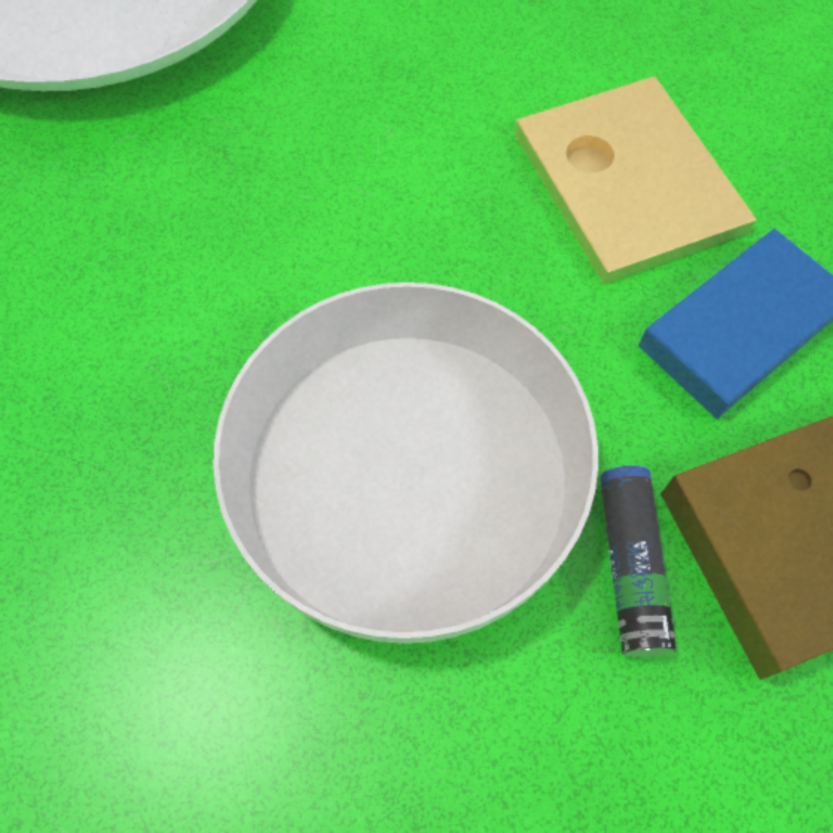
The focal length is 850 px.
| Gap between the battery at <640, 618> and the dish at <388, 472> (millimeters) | 10 millimetres |
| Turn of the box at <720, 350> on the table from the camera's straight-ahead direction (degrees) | 51 deg |
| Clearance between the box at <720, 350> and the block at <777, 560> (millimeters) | 19 millimetres |
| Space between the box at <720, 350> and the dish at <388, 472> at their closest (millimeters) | 48 millimetres |
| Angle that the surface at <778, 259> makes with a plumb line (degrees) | 90 deg |
